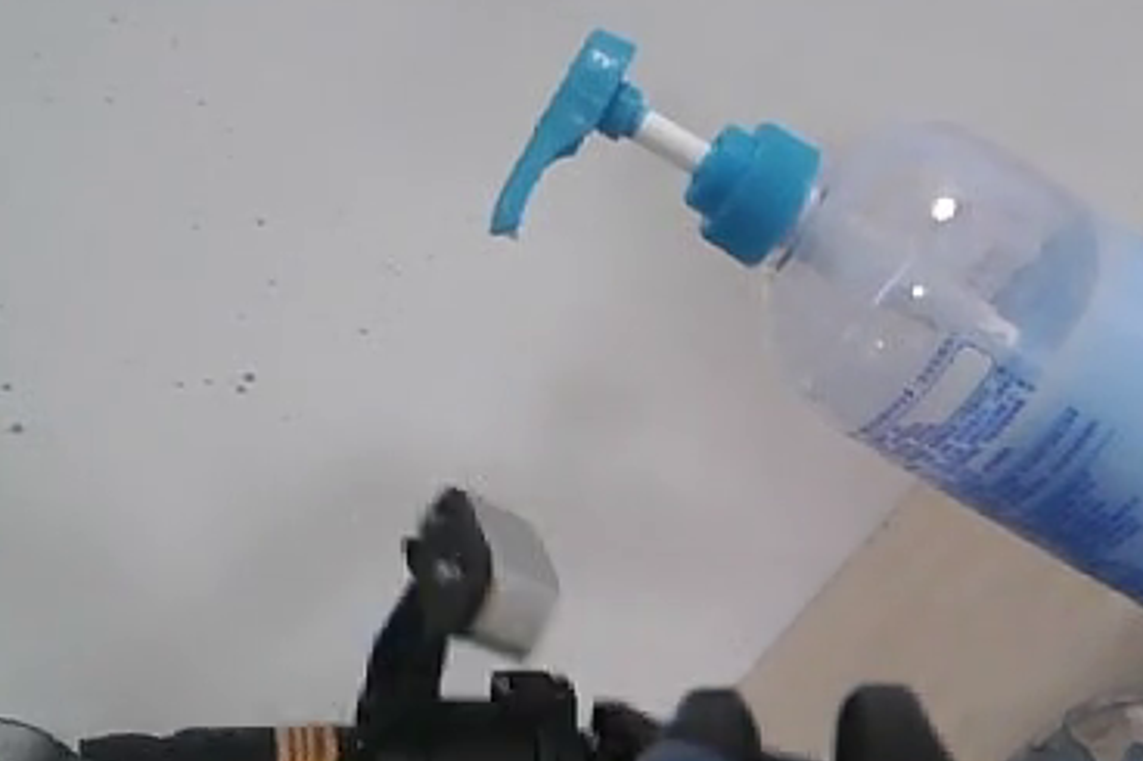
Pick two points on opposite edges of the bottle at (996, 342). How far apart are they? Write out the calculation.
Real size: about 8.1 cm
Edges: (919, 476), (1078, 202)
Apparent size = sqrt((1078 - 919)^2 + (476 - 202)^2) = 317 px
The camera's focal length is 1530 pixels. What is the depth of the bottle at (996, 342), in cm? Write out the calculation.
Depth = focal length * real size / apparent size = 1530 * 8.1 / 317 = 39.1 cm
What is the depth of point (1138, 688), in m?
0.476
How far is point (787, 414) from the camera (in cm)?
74.2
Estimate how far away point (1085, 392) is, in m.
0.374
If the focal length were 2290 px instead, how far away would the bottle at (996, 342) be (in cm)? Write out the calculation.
Depth = focal length * real size / apparent size = 2290 * 8.1 / 317 = 58.5 cm
